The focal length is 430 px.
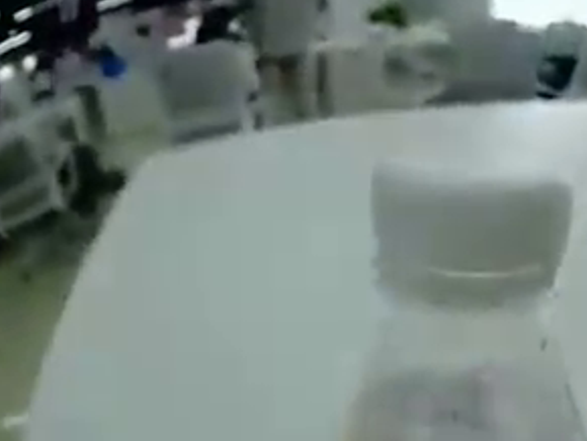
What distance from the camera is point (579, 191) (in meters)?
0.460

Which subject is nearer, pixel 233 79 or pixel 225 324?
pixel 225 324

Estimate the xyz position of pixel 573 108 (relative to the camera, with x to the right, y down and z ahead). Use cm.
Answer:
(66.3, -30.5, 87.8)

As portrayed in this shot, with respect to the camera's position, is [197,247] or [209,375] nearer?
[209,375]

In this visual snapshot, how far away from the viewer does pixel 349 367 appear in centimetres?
27.8

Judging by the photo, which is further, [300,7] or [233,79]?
[300,7]

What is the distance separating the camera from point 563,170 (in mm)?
526

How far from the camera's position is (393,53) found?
2.729 m

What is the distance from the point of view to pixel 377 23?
10.488 ft

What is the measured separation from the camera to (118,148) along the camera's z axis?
340.6cm

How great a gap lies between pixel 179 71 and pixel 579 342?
82.38 inches

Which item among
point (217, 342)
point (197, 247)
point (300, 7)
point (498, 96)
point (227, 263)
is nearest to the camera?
point (217, 342)

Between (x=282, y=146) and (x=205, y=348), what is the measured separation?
49.3cm

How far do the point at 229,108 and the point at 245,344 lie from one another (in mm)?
1913

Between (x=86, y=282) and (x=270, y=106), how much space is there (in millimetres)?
2099

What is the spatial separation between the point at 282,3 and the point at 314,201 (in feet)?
6.720

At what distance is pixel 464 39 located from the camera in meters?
1.903

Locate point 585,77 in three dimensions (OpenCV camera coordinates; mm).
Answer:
(1332, -755, 1656)

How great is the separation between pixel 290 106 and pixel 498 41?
4.011 feet

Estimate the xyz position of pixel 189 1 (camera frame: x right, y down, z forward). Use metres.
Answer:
(-0.816, -1.439, 2.589)

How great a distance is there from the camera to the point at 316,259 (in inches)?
16.06

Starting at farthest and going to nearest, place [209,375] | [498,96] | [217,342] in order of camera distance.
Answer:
[498,96] → [217,342] → [209,375]

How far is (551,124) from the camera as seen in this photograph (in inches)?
29.53
